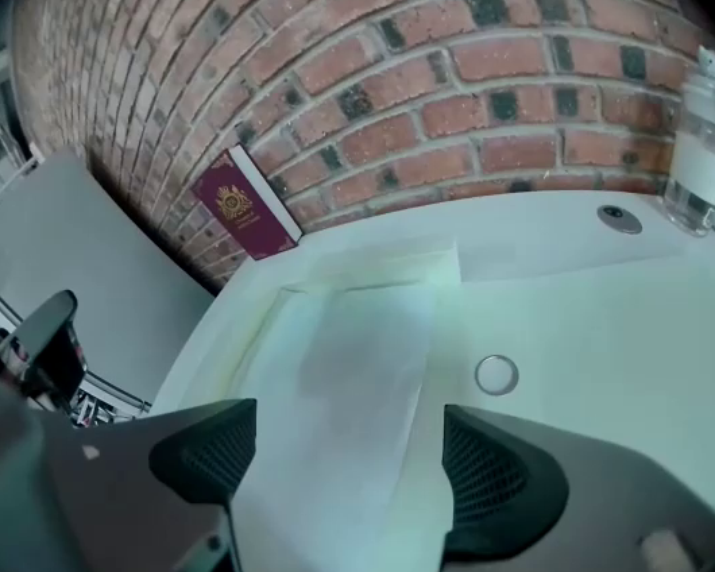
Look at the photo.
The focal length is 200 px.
Q1. Does the paper at (350,370) lie beyond 10cm of the camera? Yes or no?
A1. yes

Q2. Who is nearer to the camera, point (433,292) or point (440,394)?
A2. point (440,394)

Q3. Of the two, point (383,424) and point (215,166), which is closest to the camera?
A3. point (383,424)

Q4. Estimate how far from the lens point (398,215) is. Report lengths in cm.
A4. 31.4

Q5. How far into the scene is point (336,323), counting from the camera? Report lengths in cm.
A5. 21.8

Q6. point (344,174) further than 20cm from cam
Yes or no?
A6. yes

